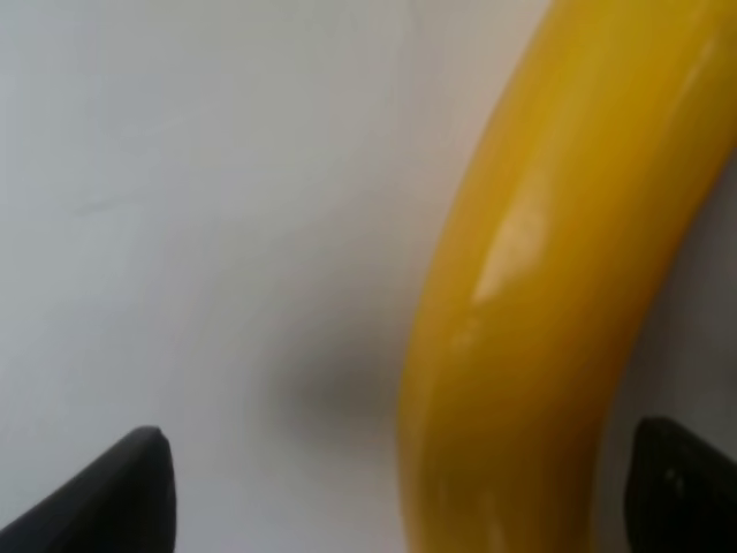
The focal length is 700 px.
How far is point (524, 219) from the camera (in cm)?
11.9
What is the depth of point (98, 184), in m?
0.141
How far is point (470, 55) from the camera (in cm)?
13.6
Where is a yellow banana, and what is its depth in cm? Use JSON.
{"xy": [607, 141], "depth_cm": 11.4}
